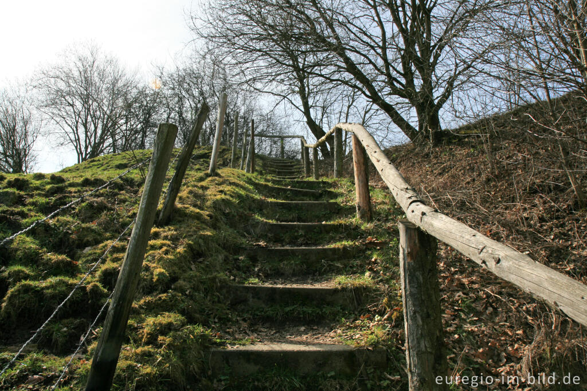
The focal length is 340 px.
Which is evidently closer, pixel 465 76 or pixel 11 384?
pixel 11 384

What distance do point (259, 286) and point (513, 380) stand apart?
2.34 m

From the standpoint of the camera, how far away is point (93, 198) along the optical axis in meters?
5.01

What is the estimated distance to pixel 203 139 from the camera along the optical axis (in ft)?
81.2

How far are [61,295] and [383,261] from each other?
336 cm

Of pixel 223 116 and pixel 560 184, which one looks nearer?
pixel 560 184

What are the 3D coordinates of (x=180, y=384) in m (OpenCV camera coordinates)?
(-0.84, 1.40, 2.49)

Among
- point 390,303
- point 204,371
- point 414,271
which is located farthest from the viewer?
point 390,303

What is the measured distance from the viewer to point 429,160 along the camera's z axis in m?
8.13

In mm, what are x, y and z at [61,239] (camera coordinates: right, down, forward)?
(-2809, 530, 4082)

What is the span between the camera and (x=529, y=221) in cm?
434

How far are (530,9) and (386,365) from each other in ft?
13.9

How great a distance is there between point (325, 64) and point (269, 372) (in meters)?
8.36

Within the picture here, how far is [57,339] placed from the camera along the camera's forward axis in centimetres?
275

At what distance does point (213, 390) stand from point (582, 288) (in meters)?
2.45

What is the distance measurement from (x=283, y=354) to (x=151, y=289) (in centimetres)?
147

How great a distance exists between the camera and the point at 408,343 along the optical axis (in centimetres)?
225

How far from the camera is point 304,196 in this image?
685 centimetres

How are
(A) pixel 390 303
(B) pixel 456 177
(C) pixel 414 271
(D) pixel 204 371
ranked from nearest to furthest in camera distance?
(C) pixel 414 271, (D) pixel 204 371, (A) pixel 390 303, (B) pixel 456 177

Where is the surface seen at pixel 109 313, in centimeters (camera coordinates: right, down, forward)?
(-129, 83, 237)

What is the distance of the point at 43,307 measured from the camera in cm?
307

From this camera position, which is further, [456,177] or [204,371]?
[456,177]

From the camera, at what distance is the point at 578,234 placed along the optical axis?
13.2ft
